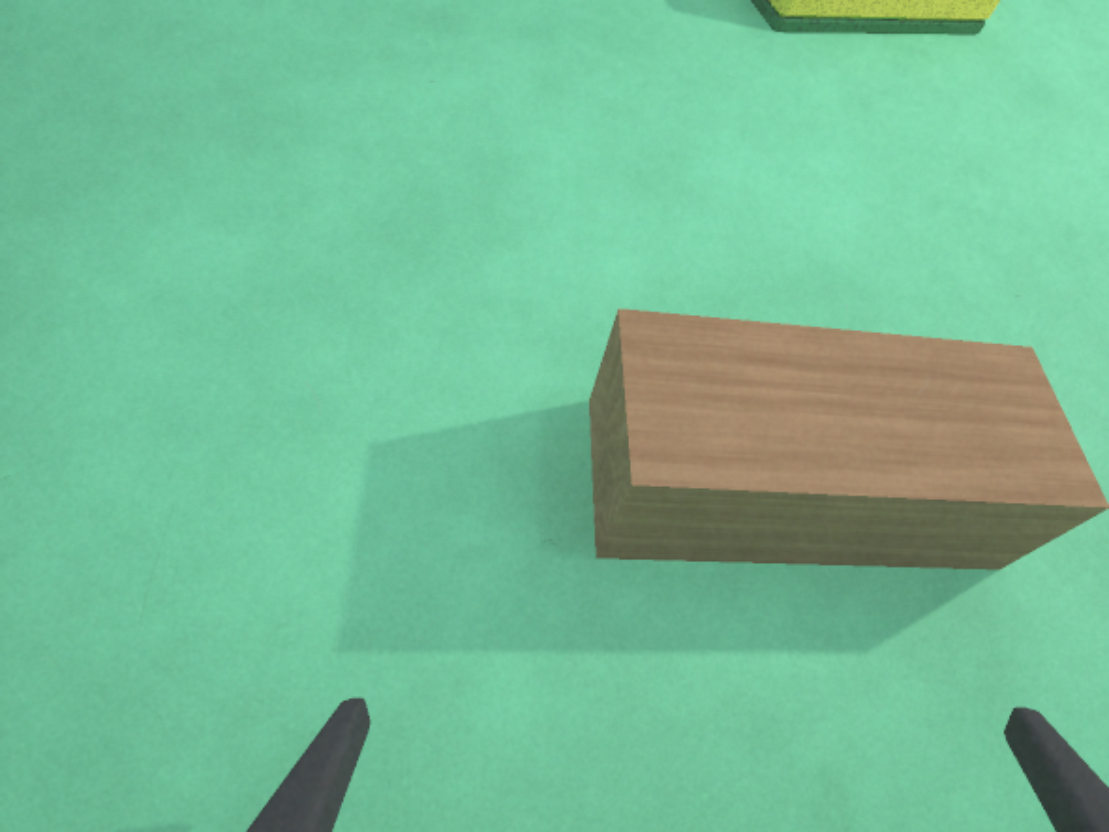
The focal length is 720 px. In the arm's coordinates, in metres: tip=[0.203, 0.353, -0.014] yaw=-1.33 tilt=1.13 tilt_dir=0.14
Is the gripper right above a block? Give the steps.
Block: at (826, 447)
Where the gripper would land if lowered vertically: (637, 747)
Offset right in the picture ≈ 0.030 m
Offset up in the picture ≈ 0.049 m
Picture right, in the arm's axes = (cos(yaw), sin(yaw)) = (cos(-1.33), sin(-1.33)) = (0.238, -0.971)
Picture up, in the arm's axes = (-sin(yaw), cos(yaw)) = (0.971, 0.238)
Move = offset right × picture right + offset up × picture up = 0.030 × (0.238, -0.971) + 0.049 × (0.971, 0.238) = (0.055, -0.017) m
Goal = tip + move = (0.203, 0.353) + (0.055, -0.017) = (0.258, 0.336) m
Distance to move = √(0.055² + (-0.017)²) = 0.058 m
Lined up (within 0.02 m)? 0.058 ≥ 0.02, so no
